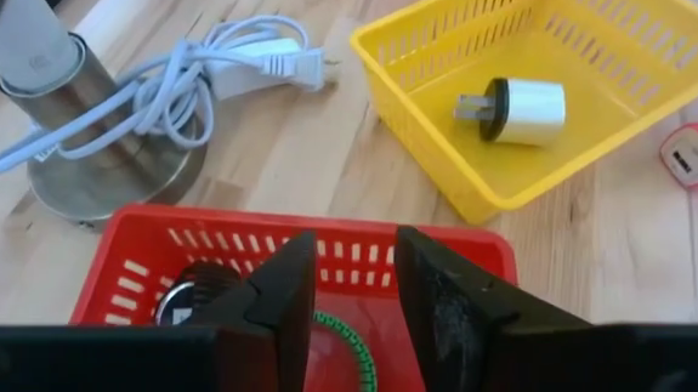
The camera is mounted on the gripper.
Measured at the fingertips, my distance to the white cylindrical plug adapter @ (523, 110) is 13.8 cm.
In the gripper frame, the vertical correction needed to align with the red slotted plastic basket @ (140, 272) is 3.7 cm down.
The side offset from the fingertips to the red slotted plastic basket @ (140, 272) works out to 8.6 cm to the left.
